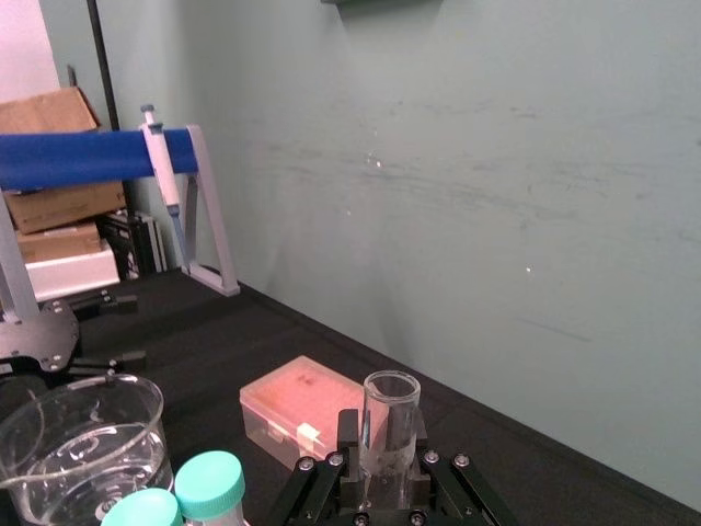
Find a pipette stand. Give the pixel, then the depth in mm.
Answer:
[99, 160], 591 mm

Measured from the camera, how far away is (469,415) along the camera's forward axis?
0.451 metres

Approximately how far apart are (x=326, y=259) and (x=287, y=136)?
30.6 centimetres

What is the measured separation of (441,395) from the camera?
19.05 inches

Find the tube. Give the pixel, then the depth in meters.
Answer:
(391, 425), 0.143 meters

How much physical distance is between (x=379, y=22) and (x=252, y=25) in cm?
40.1

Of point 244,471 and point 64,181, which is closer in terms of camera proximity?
point 244,471

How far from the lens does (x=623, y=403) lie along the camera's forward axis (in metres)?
0.635

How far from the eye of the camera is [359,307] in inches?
39.53

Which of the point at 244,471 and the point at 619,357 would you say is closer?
the point at 244,471

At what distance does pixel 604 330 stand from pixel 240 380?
516 mm

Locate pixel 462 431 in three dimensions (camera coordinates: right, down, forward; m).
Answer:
(0.108, 0.161, 0.430)

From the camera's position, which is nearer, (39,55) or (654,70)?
(654,70)

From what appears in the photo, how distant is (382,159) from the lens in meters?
0.837

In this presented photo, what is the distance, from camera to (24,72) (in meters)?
2.170

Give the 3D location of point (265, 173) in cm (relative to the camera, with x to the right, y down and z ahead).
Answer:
(-23.3, -25.1, 112.6)

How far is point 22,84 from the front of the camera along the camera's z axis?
2.175 meters

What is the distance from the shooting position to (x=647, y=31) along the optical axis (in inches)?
19.90

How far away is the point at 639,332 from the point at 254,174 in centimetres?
94.3
